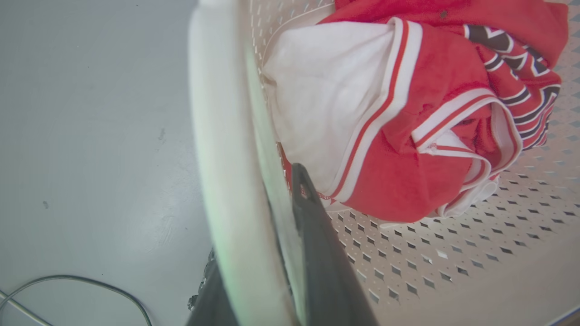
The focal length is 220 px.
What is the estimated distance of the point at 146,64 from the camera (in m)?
0.342

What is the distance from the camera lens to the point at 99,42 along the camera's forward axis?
337 mm

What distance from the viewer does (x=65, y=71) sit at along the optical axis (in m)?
0.334

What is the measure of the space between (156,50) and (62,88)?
0.162 m

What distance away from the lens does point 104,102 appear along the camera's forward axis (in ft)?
1.120

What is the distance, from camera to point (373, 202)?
0.215m

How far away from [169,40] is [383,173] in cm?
36.1

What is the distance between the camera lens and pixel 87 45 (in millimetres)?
337

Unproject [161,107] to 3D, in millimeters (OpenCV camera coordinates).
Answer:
(-200, -76, 348)

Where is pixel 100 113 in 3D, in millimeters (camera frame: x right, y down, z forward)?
(-298, -67, 343)

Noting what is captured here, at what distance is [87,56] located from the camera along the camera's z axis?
33.7 cm

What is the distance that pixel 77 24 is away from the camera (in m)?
0.337

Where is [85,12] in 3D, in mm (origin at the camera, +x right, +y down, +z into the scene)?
(-325, -230, 336)

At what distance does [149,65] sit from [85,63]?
0.341ft

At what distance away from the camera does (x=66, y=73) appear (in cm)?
33.4
